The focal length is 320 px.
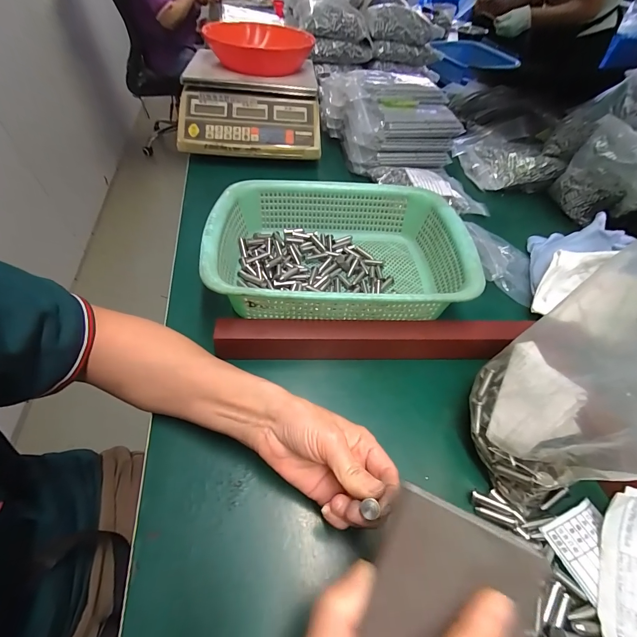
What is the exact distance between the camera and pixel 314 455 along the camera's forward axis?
0.225 meters

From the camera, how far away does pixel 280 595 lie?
0.223 meters

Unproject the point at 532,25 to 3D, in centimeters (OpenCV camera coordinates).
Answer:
(78.8, -107.9, 119.1)

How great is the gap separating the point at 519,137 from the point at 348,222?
487 mm

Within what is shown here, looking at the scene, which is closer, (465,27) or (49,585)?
(49,585)

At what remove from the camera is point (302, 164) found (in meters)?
0.611

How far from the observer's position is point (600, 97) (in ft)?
1.802

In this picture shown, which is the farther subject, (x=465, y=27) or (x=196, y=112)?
(x=465, y=27)

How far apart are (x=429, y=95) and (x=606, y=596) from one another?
0.721 metres

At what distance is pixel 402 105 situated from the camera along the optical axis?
23.41 inches

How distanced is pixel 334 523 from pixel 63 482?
1.087ft

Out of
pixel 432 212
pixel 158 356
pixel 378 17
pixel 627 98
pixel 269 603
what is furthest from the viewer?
pixel 378 17

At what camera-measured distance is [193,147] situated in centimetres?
56.5

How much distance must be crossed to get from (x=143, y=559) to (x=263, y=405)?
0.131 meters

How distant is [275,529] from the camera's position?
248mm

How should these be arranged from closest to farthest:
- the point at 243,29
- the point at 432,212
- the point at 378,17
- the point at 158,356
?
the point at 158,356 → the point at 432,212 → the point at 243,29 → the point at 378,17

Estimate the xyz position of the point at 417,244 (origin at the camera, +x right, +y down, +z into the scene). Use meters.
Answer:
(0.145, -0.108, 0.470)

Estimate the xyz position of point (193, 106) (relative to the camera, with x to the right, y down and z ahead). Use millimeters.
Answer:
(-217, -367, 561)

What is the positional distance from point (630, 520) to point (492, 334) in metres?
0.175

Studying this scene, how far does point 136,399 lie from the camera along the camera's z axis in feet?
0.934

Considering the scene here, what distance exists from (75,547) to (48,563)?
0.027 metres

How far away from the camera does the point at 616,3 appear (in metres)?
1.122
